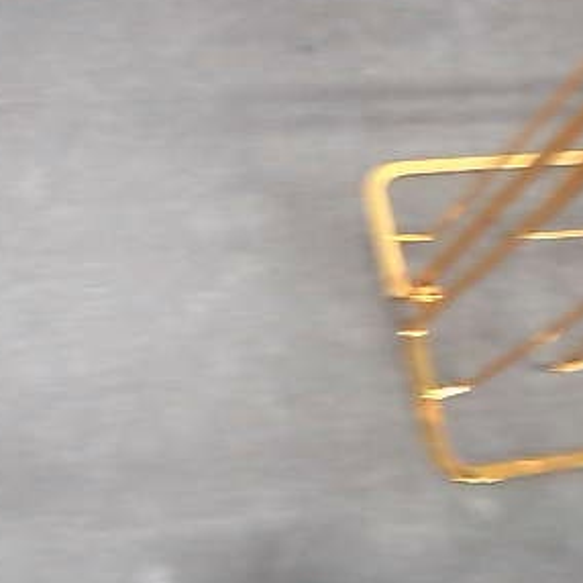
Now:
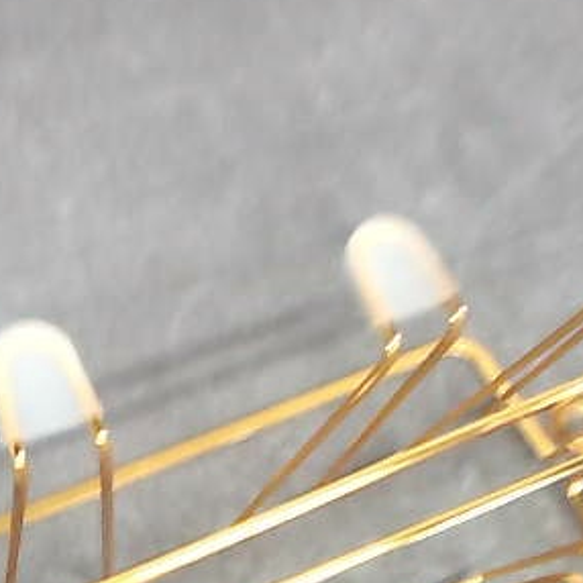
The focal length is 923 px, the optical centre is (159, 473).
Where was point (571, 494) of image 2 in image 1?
out of view
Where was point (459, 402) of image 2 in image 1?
out of view
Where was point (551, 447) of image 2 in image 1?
out of view
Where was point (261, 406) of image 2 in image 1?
out of view
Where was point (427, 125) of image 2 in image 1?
out of view
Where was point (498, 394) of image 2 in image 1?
out of view
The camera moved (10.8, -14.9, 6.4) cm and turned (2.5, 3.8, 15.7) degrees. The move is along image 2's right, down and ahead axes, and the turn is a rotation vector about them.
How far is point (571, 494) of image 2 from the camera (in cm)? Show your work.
In image 1: out of view, so can't triangulate
Depth by eye ≈ 35.6 cm
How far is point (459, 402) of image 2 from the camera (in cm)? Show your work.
In image 1: out of view, so can't triangulate
Depth by eye ≈ 36.6 cm
